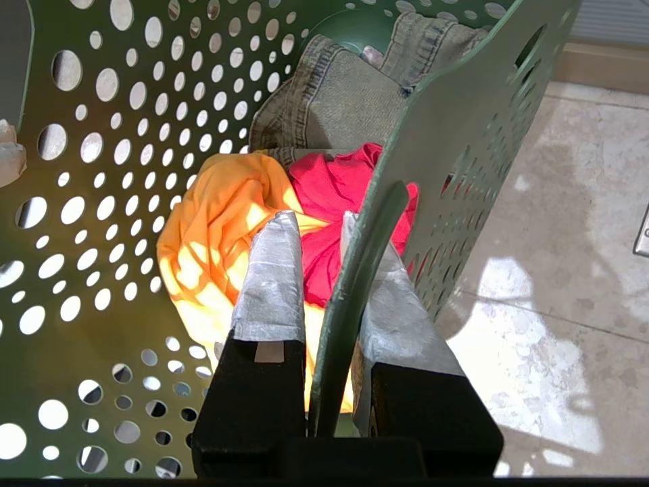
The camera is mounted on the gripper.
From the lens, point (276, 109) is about 15.6 in away.
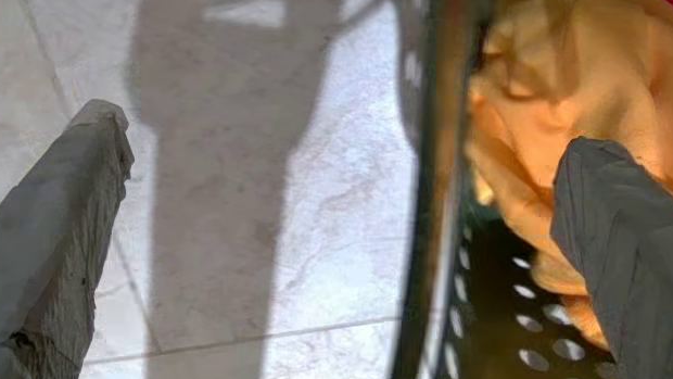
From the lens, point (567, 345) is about 14.9 in away.
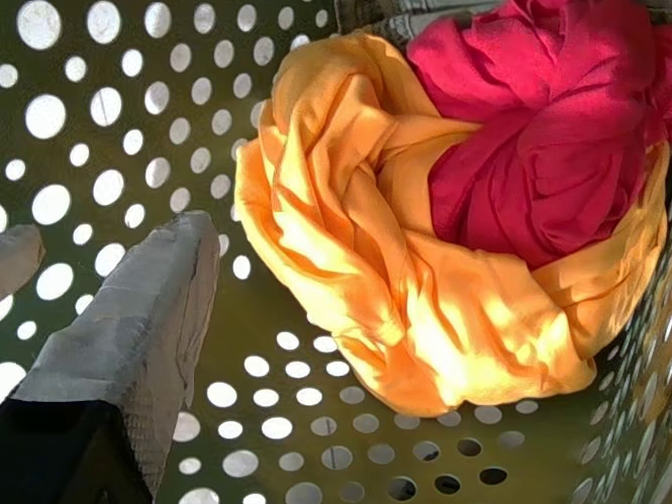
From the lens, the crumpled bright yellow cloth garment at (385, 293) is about 13.1 in away.
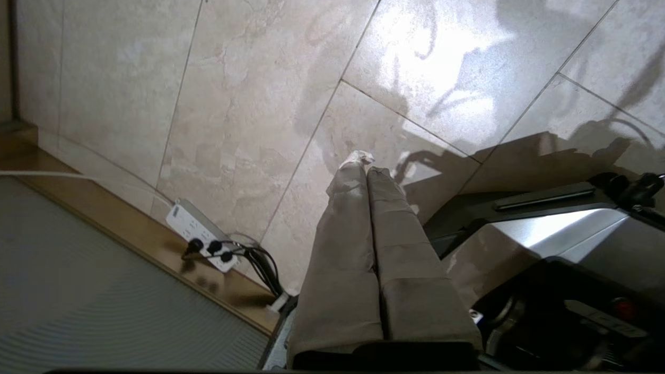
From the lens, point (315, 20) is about 29.7 in away.
